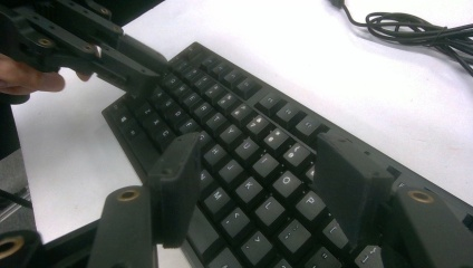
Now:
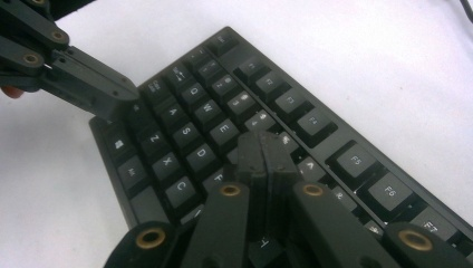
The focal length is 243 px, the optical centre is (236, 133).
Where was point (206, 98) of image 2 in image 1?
[181, 83]
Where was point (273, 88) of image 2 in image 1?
[223, 71]
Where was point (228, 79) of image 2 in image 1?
[194, 71]
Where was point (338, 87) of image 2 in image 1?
[270, 70]
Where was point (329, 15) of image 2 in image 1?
[266, 28]
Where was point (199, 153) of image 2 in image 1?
[176, 113]
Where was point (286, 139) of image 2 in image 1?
[230, 96]
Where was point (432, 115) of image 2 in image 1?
[327, 77]
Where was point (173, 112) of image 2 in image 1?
[159, 94]
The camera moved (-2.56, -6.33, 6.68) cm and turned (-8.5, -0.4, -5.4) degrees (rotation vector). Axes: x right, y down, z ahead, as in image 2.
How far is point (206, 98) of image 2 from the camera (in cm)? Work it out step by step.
Same point in image 1: (181, 83)
Lens distortion: small
Without the rotation = (181, 83) rotated by (8.5, 0.4, 5.4) degrees = (187, 39)
Disparity in y = 39 − 98 = -59 px
Pixels from centre = 39 − 133 = -94 px
Depth = (focal length × move down − pixels from centre × move ahead) ÷ disparity = (243 × (-6.33) − (-94) × 6.68) ÷ (-59) = (-1538.19 − (-627.92)) ÷ (-59) = -910.27 ÷ (-59) = 15.4 cm
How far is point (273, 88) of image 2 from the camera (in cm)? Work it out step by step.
Same point in image 1: (223, 71)
Lens distortion: small
Without the rotation = (223, 71) rotated by (8.5, 0.4, 5.4) degrees = (232, 30)
Disparity in y = 30 − 88 = -58 px
Pixels from centre = 30 − 133 = -103 px
Depth = (focal length × move down − pixels from centre × move ahead) ÷ disparity = (243 × (-6.33) − (-103) × 6.68) ÷ (-58) = (-1538.19 − (-688.04)) ÷ (-58) = -850.15 ÷ (-58) = 14.7 cm
